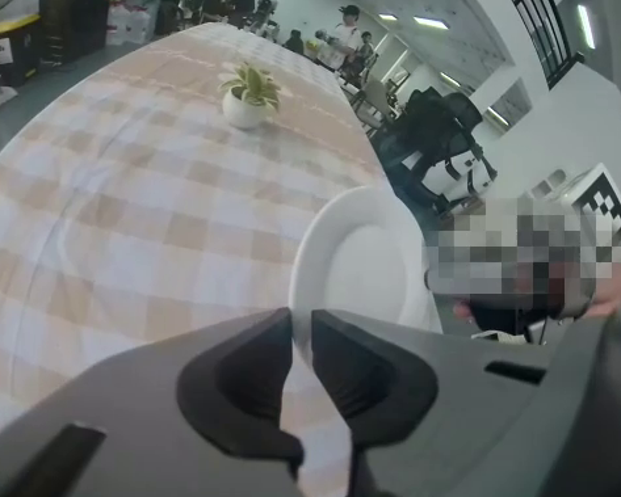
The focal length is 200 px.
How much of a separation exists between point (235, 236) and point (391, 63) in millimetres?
5456

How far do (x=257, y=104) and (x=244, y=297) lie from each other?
0.22 metres

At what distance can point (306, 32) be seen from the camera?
2529 mm

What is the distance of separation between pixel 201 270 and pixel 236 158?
142 mm

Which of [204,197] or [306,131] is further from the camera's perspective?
[306,131]

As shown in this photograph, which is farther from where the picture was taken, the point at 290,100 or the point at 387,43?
the point at 387,43

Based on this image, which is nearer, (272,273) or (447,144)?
(272,273)

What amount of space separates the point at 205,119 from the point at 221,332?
260mm

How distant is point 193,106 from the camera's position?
0.20m

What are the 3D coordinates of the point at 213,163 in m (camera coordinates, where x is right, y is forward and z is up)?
(-0.107, 0.187, 0.091)

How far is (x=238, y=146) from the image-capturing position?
216mm

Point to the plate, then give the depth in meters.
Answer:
(364, 272), 0.147 meters

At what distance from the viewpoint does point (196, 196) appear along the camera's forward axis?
6.41 inches

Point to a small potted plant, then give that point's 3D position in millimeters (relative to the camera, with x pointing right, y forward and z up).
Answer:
(247,95), at (-71, 173, 172)

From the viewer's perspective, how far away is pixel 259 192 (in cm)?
20.5

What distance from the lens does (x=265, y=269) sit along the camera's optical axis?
173 millimetres

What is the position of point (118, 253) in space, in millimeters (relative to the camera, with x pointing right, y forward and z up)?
(-140, 110, -10)

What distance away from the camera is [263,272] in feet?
0.56

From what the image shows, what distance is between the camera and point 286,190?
229mm
